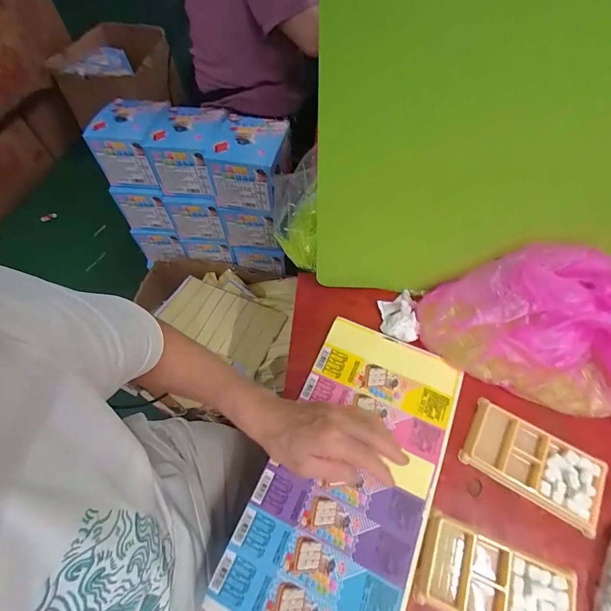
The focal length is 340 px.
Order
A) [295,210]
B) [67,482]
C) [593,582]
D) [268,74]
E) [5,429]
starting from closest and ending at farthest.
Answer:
[5,429], [67,482], [593,582], [295,210], [268,74]

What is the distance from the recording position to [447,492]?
1.212 ft

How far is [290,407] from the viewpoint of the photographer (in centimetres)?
34.4

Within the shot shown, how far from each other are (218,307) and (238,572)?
2.412 feet

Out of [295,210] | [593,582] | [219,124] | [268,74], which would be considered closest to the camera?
[593,582]

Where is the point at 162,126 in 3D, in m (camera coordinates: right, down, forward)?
(-0.330, -0.413, 0.785)

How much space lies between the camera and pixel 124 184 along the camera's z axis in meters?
0.863

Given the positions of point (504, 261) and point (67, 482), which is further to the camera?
point (504, 261)

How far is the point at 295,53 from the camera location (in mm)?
932

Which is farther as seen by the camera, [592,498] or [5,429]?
[592,498]

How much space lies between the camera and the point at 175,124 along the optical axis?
2.573 feet

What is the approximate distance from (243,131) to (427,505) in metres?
0.771

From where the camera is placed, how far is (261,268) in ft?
3.231

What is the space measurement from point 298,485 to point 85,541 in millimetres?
219

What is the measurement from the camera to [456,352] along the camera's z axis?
426mm

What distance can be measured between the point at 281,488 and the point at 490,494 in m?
0.224

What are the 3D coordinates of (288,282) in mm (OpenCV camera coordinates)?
(-49, -67, 981)

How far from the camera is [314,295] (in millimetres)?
494

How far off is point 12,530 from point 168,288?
941mm

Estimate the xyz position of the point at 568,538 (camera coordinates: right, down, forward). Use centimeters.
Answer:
(26.8, 23.7, 34.7)

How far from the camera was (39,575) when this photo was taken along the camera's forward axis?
185mm

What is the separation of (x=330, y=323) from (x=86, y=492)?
321 millimetres

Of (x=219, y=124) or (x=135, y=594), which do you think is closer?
(x=135, y=594)
